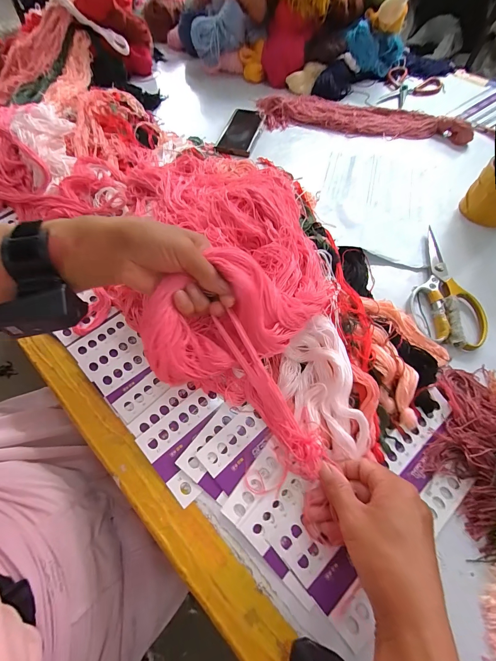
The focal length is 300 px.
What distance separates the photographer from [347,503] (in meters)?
0.250

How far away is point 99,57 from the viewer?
29.90 inches

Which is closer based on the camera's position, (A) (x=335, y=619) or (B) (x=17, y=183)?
(A) (x=335, y=619)

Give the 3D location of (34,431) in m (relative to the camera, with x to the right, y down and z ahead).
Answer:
(-0.268, 0.127, 0.377)

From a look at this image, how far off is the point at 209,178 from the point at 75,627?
0.539 metres

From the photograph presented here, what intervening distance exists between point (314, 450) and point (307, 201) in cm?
38.5

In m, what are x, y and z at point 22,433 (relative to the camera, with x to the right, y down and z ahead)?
(-0.277, 0.127, 0.370)

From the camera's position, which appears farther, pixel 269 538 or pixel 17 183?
pixel 17 183

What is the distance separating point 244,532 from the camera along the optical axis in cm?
28.0

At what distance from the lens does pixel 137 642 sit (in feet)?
1.132

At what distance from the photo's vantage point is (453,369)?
0.372 meters

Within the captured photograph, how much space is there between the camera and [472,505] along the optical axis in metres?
0.289

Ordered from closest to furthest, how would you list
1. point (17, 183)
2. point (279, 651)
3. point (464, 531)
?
point (279, 651), point (464, 531), point (17, 183)

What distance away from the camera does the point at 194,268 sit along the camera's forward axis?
0.278m

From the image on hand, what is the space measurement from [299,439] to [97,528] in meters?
0.241

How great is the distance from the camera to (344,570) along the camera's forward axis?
0.268 meters

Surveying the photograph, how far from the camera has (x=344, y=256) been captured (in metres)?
0.451

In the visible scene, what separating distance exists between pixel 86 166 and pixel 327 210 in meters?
0.404

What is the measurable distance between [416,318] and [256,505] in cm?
31.0

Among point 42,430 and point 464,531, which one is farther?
point 42,430

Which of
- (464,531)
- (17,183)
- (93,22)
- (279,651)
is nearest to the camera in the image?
(279,651)

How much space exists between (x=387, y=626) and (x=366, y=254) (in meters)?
0.418

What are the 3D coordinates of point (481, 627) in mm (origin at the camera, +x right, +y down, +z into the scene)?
(196, 249, 252)
